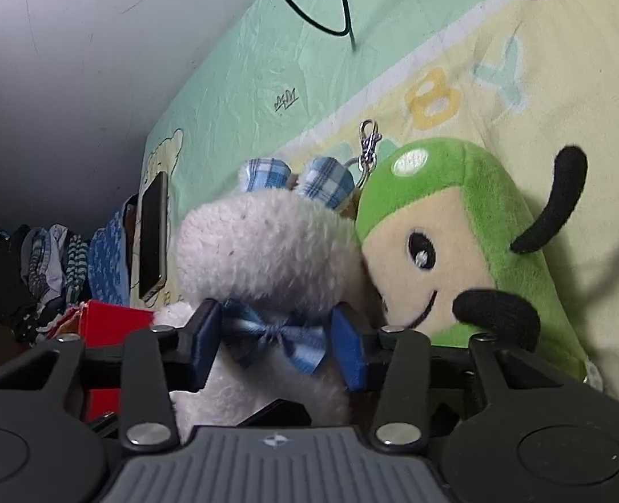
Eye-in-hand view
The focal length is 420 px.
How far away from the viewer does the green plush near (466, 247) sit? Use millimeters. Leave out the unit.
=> 135
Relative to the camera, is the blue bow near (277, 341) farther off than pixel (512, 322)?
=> yes
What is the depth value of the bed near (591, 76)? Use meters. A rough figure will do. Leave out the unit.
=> 0.16
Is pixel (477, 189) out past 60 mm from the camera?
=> yes
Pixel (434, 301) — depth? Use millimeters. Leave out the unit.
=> 138
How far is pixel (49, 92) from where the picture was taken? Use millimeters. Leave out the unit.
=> 551
